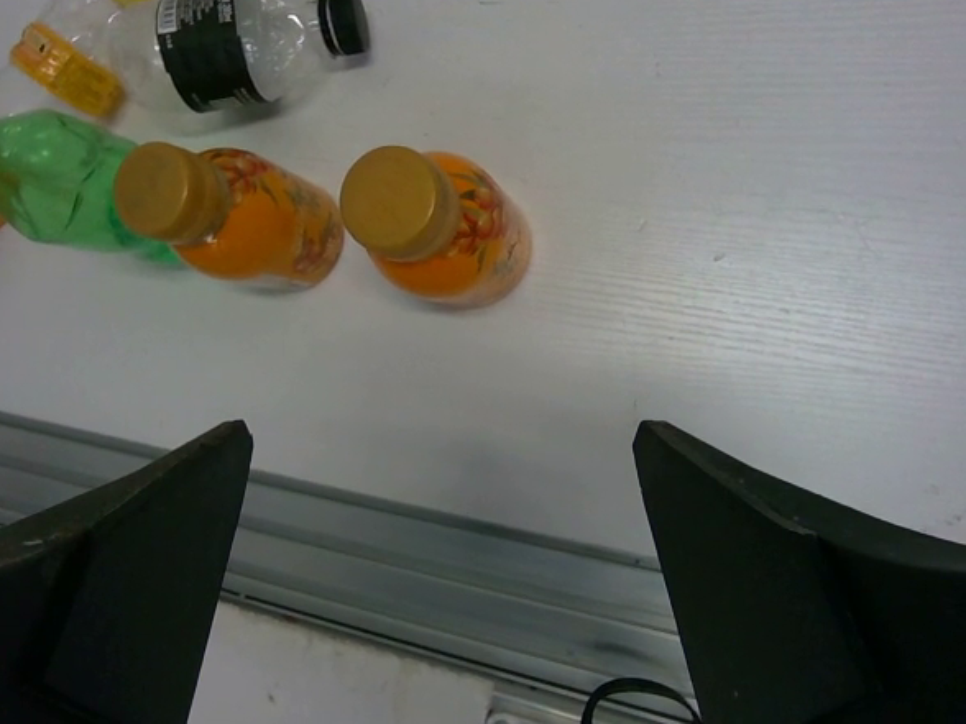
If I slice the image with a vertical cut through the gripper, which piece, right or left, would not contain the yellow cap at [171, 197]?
right
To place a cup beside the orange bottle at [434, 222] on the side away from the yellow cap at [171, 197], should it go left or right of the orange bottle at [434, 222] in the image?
right
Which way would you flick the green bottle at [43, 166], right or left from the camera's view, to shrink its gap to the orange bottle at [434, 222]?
right
